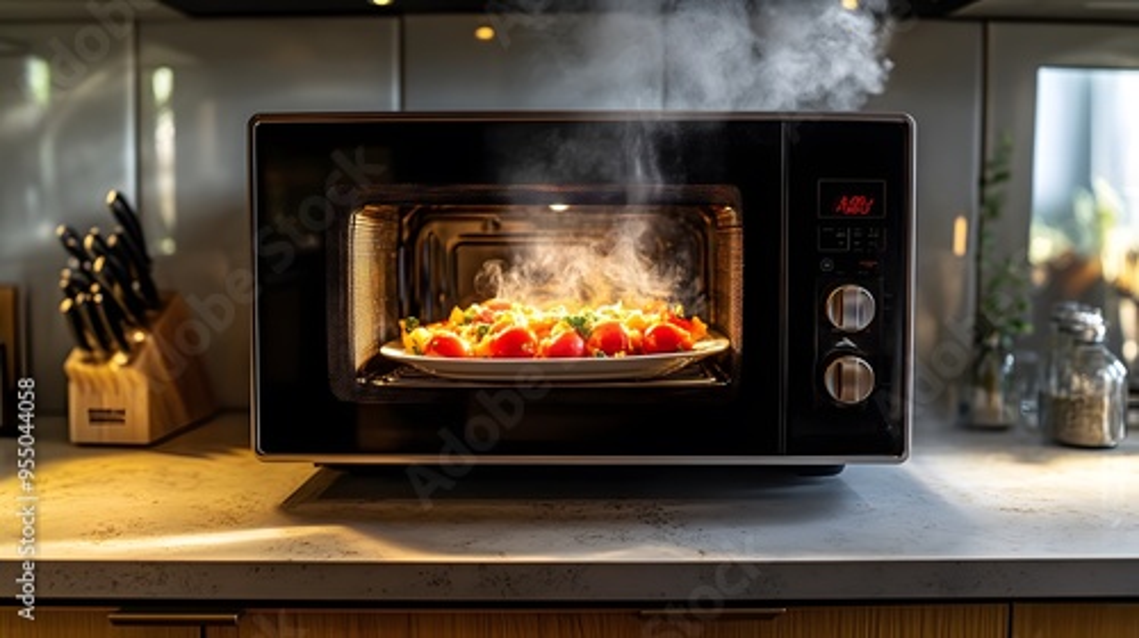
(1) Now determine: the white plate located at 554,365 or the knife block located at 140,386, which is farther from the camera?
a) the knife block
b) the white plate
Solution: a
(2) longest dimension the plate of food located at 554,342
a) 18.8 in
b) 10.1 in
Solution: b
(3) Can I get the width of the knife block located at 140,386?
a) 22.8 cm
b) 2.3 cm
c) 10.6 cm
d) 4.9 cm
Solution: c
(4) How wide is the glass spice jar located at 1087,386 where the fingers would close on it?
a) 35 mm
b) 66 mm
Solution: b
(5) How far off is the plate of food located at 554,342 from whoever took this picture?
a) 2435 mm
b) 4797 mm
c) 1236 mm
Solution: c
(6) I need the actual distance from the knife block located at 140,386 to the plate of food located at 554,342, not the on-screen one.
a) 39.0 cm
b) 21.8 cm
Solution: a
